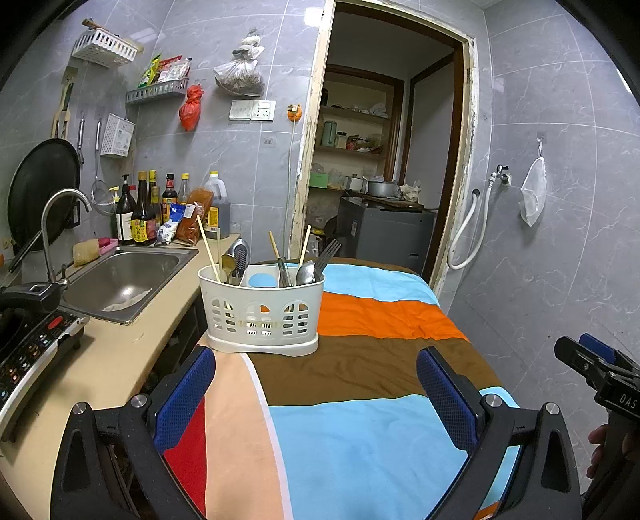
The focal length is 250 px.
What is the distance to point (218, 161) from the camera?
2.703 feet

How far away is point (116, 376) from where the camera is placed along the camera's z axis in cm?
25.1

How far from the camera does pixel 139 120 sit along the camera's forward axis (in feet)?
2.249

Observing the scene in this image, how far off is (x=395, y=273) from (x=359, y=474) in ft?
1.923

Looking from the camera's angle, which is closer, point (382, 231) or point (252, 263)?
point (252, 263)

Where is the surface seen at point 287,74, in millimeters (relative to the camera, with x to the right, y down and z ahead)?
(-113, -777, 696)

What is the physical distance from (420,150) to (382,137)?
565 millimetres

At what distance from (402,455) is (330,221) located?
72.35 inches

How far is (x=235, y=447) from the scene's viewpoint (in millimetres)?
216

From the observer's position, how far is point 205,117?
0.737 m

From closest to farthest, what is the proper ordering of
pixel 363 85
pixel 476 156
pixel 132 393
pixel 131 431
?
pixel 131 431 < pixel 132 393 < pixel 476 156 < pixel 363 85

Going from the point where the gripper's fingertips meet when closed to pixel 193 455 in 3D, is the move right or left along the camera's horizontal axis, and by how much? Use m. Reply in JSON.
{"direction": "left", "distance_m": 0.132}

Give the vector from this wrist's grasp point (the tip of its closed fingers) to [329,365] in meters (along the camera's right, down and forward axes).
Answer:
(0.019, 0.099, 0.236)

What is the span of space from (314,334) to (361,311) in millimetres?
167

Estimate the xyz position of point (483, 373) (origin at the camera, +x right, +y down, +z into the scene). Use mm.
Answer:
(310, 176, 358)

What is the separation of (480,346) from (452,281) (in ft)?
1.179

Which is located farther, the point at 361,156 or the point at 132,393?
the point at 361,156

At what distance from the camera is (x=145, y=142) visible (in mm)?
736

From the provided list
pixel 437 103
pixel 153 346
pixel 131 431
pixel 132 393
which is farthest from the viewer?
pixel 437 103

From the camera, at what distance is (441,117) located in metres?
1.242

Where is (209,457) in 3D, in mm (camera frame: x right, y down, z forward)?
(-115, 192, 194)

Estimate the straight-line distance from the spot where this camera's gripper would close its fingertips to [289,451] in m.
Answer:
0.184

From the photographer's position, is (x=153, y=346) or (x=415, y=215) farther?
(x=415, y=215)

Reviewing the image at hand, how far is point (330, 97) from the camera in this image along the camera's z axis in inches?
71.25

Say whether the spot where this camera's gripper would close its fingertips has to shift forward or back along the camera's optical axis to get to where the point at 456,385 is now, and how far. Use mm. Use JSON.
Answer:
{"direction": "back", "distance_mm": 57}

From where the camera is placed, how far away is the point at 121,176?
0.690 m

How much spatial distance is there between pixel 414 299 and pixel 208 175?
852 mm
